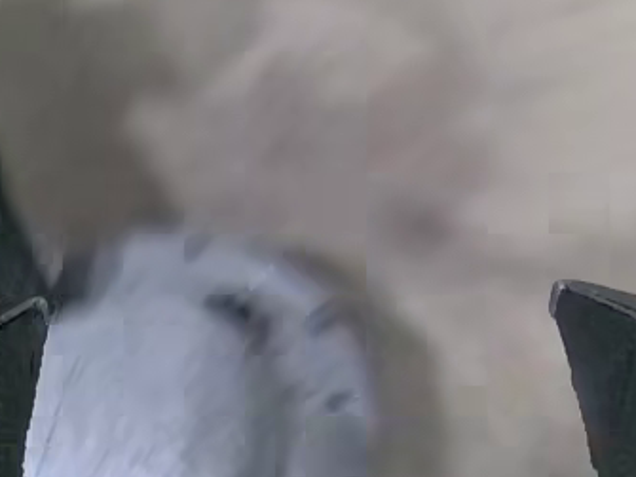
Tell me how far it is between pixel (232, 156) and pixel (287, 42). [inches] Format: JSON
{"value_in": 1.7}

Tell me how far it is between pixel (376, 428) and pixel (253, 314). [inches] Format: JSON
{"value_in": 1.6}

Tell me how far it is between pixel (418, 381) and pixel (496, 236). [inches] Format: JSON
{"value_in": 1.7}

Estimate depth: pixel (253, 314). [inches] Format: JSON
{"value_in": 6.1}

